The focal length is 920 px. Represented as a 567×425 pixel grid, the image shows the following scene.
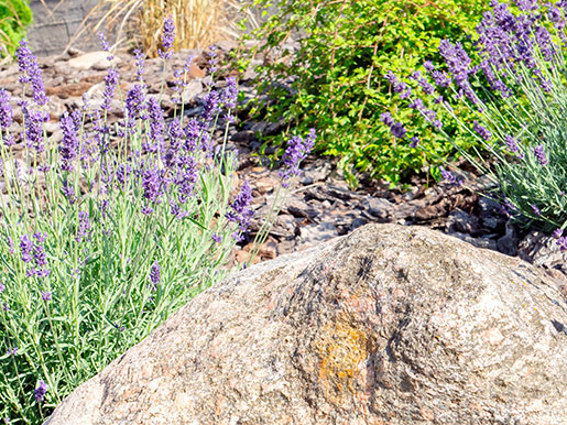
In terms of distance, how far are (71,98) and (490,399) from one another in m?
4.65

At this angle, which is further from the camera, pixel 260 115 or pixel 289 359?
pixel 260 115

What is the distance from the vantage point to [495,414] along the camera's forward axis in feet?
5.13

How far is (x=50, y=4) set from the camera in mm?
9078

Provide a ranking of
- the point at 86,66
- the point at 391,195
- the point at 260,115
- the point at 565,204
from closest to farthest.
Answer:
the point at 565,204, the point at 391,195, the point at 260,115, the point at 86,66

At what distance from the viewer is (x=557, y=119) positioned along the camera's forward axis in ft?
11.5

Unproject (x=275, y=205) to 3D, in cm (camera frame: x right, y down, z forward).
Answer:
(-2, -2, 302)

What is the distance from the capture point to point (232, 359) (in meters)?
1.74

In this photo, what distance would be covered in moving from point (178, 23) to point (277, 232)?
341 cm

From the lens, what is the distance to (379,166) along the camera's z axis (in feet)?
14.0

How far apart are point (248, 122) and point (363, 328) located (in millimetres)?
3669

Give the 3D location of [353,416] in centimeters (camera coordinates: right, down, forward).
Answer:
(13, 36, 163)

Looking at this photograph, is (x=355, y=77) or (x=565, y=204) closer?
(x=565, y=204)

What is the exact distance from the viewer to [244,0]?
23.2 feet

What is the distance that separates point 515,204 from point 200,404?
2151 millimetres

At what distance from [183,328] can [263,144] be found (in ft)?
9.52

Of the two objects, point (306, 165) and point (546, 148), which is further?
point (306, 165)

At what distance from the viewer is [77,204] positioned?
2.73 metres

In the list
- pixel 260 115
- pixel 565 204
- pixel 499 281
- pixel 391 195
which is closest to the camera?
pixel 499 281

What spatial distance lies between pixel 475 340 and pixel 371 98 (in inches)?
115

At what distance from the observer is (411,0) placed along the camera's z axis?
450 cm

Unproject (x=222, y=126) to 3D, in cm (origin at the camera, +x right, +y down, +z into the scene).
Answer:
(-33, -47, 504)

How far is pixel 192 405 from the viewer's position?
172cm
